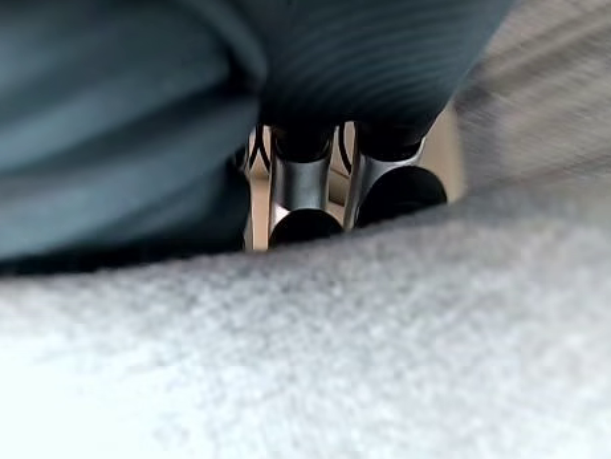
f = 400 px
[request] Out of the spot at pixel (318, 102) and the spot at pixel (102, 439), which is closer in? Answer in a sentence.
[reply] Out of the spot at pixel (318, 102) and the spot at pixel (102, 439), closest to the camera is the spot at pixel (102, 439).
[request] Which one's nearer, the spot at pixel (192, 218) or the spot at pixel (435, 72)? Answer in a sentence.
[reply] Between the spot at pixel (192, 218) and the spot at pixel (435, 72), the lens is nearest to the spot at pixel (192, 218).
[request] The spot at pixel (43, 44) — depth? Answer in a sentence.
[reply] The distance from the camera to the spot at pixel (43, 44) comes out to 33 mm.
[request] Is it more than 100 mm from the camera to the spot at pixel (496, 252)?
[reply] no
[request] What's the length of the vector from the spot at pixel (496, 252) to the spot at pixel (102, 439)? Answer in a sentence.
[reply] A string stretched from the spot at pixel (496, 252) to the spot at pixel (102, 439) would measure 60 mm.
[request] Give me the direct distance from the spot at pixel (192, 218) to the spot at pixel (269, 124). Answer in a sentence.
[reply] The spot at pixel (192, 218) and the spot at pixel (269, 124) are 34 mm apart.
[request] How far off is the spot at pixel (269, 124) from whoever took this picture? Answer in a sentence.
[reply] The distance from the camera to the spot at pixel (269, 124) comes out to 77 mm.
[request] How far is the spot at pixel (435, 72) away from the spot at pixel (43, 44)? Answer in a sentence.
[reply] The distance of the spot at pixel (435, 72) from the spot at pixel (43, 44) is about 59 mm.
